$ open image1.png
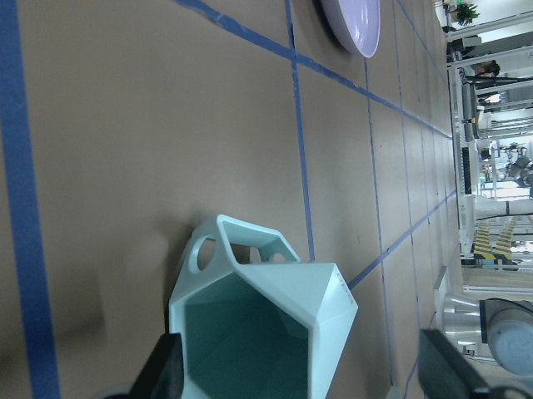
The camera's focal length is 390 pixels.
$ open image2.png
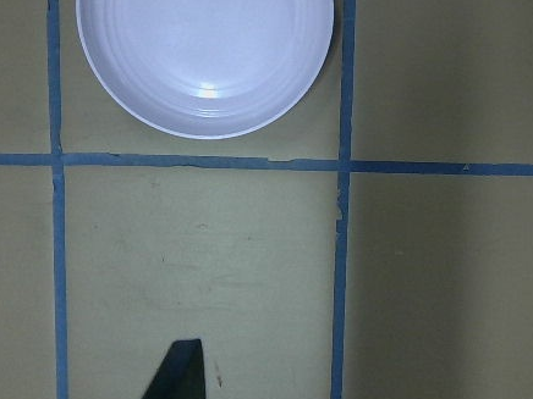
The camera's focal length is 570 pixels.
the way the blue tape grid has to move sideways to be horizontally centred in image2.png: left.
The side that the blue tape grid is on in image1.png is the left.
